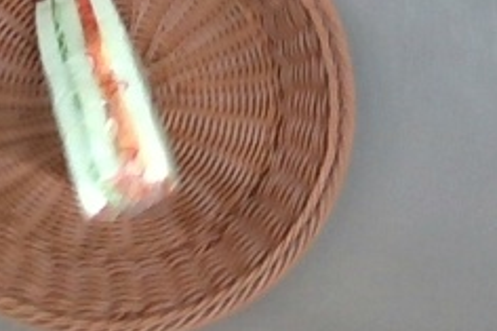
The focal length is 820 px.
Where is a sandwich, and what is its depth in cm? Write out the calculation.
Location: (102, 100)
Edge pixels: (54, 109), (144, 81)
Size in pixels = sqrt((144 - 54)^2 + (109 - 81)^2) = 94 px
Real size ≈ 5.4 cm
Depth = focal length * real size / size in pixels = 820 * 5.4 / 94 = 47.1 cm
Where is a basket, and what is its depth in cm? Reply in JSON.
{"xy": [245, 192], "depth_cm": 54.7}
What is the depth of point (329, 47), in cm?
48.8
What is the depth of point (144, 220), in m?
0.551
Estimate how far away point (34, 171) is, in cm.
54.4
